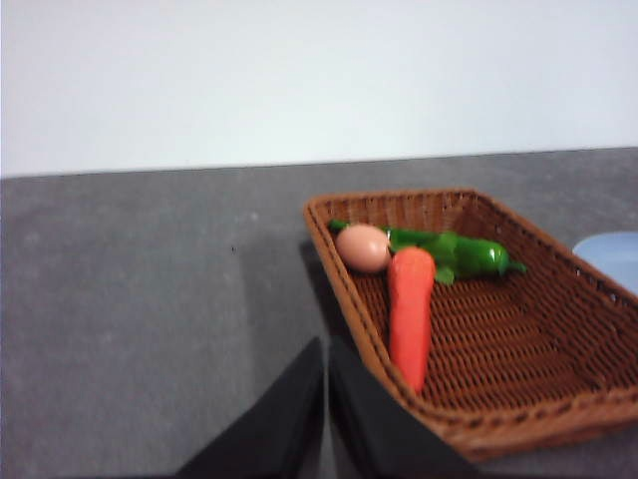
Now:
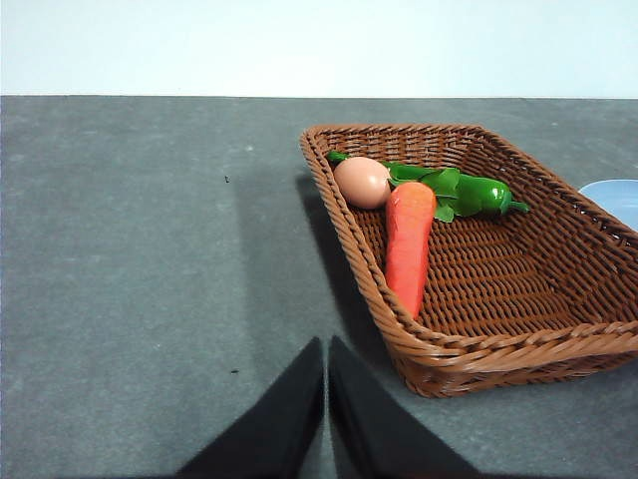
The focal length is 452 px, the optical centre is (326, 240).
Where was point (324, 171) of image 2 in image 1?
[325, 241]
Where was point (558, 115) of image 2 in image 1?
[551, 168]
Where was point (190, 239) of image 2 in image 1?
[199, 312]
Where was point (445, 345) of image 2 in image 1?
[449, 422]
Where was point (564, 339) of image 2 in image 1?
[565, 410]
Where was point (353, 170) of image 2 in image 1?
[354, 238]
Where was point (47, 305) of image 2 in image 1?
[61, 388]
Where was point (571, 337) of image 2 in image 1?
[572, 408]
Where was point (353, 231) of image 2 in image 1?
[356, 304]
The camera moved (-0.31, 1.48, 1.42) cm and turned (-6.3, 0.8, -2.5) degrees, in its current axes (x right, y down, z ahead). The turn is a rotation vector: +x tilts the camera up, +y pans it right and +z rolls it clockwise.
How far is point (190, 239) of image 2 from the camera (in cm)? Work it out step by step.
In image 1: (199, 312)
Lens distortion: small
Corrected for the turn = (199, 312) rotated by (6.3, -0.8, 2.5) degrees = (192, 256)
Shift in y = 256 - 239 = 17 px
Pixels from centre = 256 - 240 = 16 px
Depth = (focal length * move down - pixels from centre * move ahead) / shift = (452 * 1.48 - 16 * 1.42) / 17 = (668.96 - 22.72) / 17 = 646.24 / 17 = 38.0 cm
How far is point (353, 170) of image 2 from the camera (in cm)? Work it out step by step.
In image 1: (354, 238)
Lens distortion: small
Corrected for the turn = (354, 238) rotated by (6.3, -0.8, 2.5) degrees = (349, 189)
Shift in y = 189 - 170 = 19 px
Pixels from centre = 189 - 240 = -51 px
Depth = (focal length * move down - pixels from centre * move ahead) / shift = (452 * 1.48 - (-51) * 1.42) / 19 = (668.96 - (-72.42)) / 19 = 741.38 / 19 = 39.0 cm
